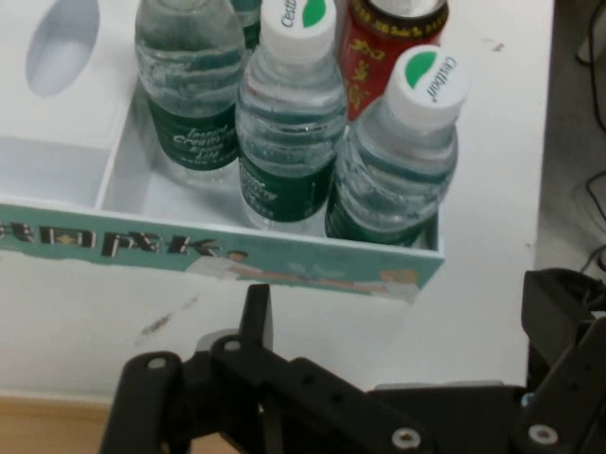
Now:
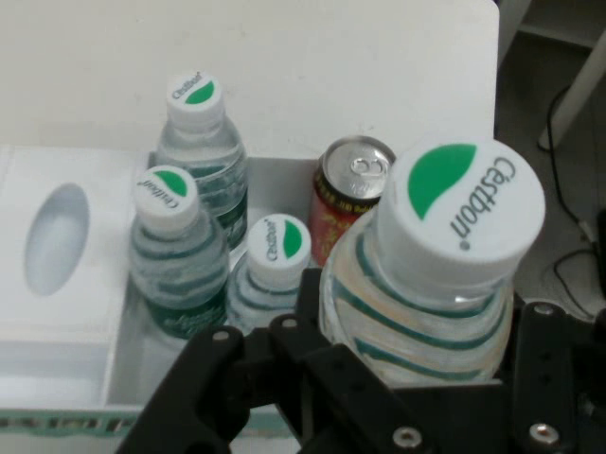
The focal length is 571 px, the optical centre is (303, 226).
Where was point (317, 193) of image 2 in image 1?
[351, 15]
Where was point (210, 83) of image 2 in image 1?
out of view
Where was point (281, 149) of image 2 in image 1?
out of view
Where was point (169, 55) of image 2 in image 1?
out of view
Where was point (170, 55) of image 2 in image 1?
out of view
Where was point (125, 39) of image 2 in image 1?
out of view
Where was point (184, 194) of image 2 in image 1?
out of view
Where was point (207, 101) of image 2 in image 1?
out of view
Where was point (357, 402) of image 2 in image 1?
on the gripper
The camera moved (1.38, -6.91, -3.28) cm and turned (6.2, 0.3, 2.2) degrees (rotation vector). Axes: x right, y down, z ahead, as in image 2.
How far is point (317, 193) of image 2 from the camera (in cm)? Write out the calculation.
Same point in image 1: (351, 15)
Lens distortion: small
Corrected for the turn = (351, 15) rotated by (-6.2, -0.3, -2.2) degrees = (340, 81)
Disparity in y = 81 - 193 = -112 px
Pixels from centre = 81 - 226 = -145 px
Depth = (focal length * move down - pixels from centre * move ahead) / disparity = (571 * (-6.91) - (-145) * (-3.28)) / (-112) = (-3945.61 - 475.6) / (-112) = -4421.21 / (-112) = 39.5 cm
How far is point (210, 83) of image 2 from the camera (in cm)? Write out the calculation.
Same point in image 1: out of view, so can't triangulate
Depth by eye ≈ 35.5 cm
